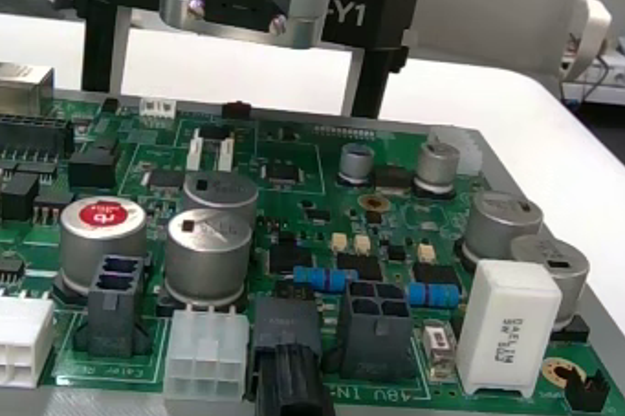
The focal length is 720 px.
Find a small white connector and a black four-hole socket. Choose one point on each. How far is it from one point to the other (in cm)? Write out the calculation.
Small white connector: at (202, 358), depth ≈ 12.8 cm
Black four-hole socket: at (374, 327), depth ≈ 13.6 cm
Offset across the image ≈ 3.2 cm
Depth offset = 13.6 − 12.8 = 0.8 cm
Total distance = √(offset across the image² + depth offset²) = √(3.2² + 0.8²) = 3.3 cm
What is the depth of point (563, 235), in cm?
52.7
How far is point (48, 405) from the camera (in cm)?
12.5
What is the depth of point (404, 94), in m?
0.78
